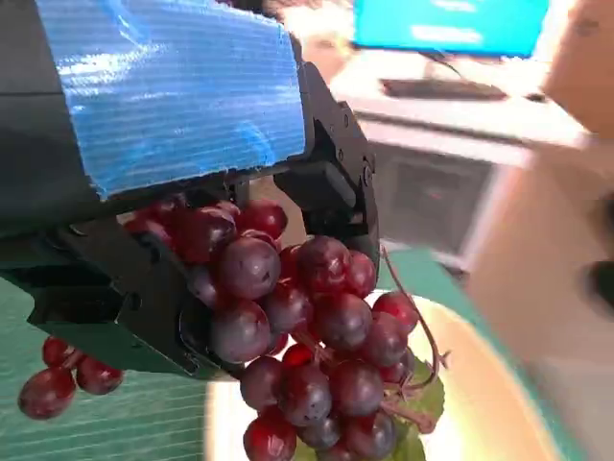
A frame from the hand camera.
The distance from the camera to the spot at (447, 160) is 148 centimetres.
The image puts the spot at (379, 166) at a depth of 156 centimetres.
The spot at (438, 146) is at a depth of 118 centimetres.
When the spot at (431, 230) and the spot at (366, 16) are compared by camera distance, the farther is the spot at (431, 230).
